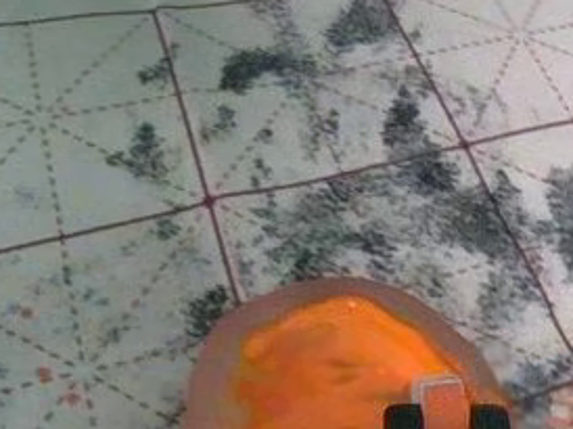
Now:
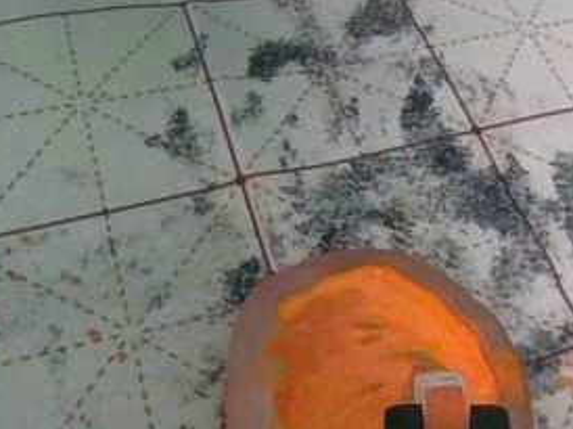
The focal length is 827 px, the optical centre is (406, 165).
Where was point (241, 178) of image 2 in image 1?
[209, 200]
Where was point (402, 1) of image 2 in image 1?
[388, 6]
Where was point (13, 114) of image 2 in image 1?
out of view
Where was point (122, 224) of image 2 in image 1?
[79, 251]
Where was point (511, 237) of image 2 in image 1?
[500, 262]
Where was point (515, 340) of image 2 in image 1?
[502, 376]
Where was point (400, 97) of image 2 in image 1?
[383, 110]
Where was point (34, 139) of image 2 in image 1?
out of view
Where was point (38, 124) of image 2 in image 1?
out of view
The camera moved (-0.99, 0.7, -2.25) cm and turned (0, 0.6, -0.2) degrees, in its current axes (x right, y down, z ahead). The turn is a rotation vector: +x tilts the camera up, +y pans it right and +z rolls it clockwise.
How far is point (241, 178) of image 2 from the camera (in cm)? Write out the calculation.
In image 1: (209, 200)
Lens distortion: small
Corrected for the turn = (209, 200) rotated by (0, -0.6, 0.2) degrees = (200, 199)
Shift in x = 200 - 241 = -41 px
Pixels from centre = 200 - 406 = -206 px
Depth = (focal length * move right - pixels from centre * move ahead) / shift = (827 * (-0.99) - (-206) * (-2.25)) / (-41) = (-818.73 - 463.5) / (-41) = -1282.23 / (-41) = 31.3 cm
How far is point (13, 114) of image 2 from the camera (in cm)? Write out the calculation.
In image 1: out of view, so can't triangulate
Estimated depth: about 31.0 cm
